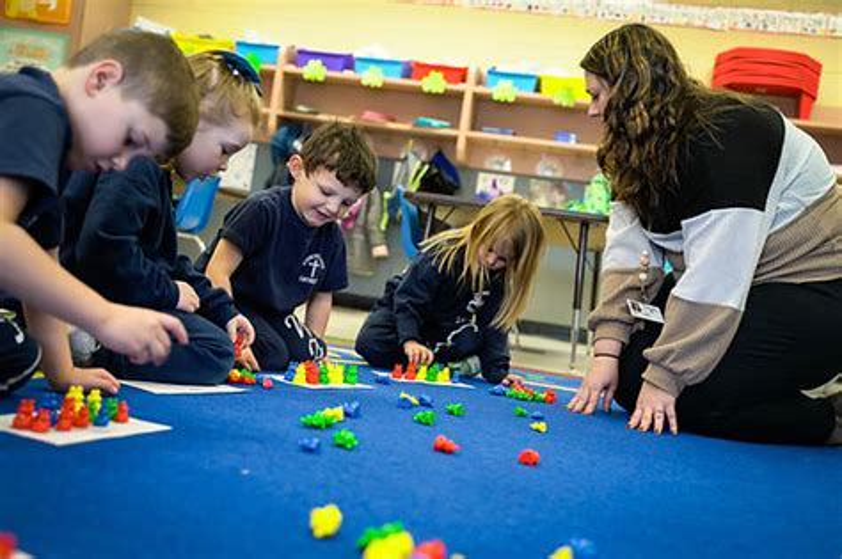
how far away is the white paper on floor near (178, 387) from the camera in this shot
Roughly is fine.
2.7 metres

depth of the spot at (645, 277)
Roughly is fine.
3.1 metres

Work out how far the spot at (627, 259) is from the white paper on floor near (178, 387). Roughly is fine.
1.1 metres

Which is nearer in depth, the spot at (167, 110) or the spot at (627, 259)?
the spot at (167, 110)

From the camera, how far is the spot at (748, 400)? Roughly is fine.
3.0 metres

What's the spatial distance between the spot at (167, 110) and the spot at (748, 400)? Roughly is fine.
1.5 metres

